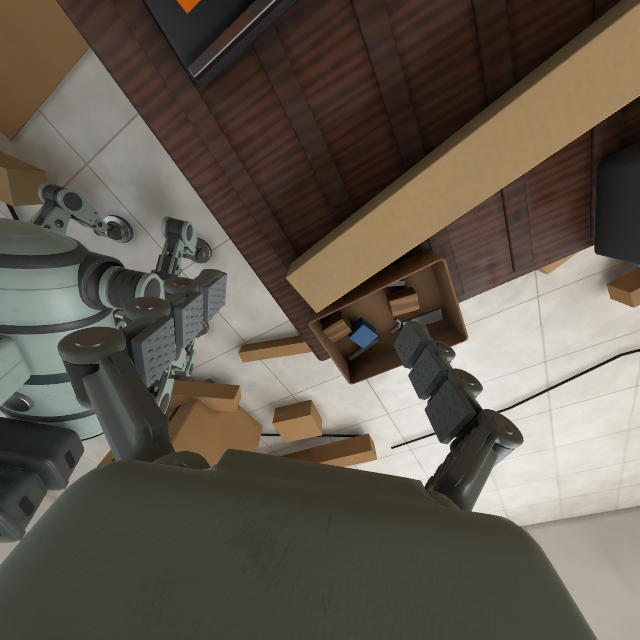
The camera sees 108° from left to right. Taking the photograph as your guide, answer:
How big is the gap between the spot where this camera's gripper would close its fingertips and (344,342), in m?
0.307

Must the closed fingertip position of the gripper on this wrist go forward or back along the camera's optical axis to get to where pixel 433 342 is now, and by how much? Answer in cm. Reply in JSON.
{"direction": "back", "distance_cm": 1.9}

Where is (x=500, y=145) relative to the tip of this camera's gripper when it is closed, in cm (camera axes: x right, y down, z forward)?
(18.9, -17.5, 8.8)

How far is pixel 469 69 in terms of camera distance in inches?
10.31

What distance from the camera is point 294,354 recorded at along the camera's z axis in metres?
1.032

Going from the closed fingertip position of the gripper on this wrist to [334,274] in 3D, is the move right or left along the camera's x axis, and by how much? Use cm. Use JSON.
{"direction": "right", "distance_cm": 2.1}

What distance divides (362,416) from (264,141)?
1341mm

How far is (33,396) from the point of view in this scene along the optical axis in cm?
49.7

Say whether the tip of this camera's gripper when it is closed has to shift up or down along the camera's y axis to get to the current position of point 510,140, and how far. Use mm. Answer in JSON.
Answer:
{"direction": "up", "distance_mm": 179}

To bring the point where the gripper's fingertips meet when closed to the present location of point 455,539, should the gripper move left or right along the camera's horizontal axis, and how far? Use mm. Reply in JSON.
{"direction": "right", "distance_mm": 24}

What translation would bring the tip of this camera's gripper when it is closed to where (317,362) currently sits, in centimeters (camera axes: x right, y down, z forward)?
(-1.0, 21.5, 98.2)

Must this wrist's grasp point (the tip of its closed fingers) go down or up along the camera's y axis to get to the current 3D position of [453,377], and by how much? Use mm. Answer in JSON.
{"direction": "down", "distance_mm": 32}

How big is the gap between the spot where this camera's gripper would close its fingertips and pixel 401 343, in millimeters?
59

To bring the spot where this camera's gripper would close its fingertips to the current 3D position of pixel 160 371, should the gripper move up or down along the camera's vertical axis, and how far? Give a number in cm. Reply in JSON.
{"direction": "down", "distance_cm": 2.6}

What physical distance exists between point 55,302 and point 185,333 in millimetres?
534

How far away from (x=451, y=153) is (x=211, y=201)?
1.018ft

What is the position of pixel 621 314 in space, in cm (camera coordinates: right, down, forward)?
(128.2, -2.3, 97.5)

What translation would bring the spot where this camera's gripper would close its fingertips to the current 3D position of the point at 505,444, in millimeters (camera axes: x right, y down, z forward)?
(68, 50, -68)

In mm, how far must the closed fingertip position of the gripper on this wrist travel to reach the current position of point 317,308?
186

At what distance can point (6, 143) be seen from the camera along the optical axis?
708 millimetres
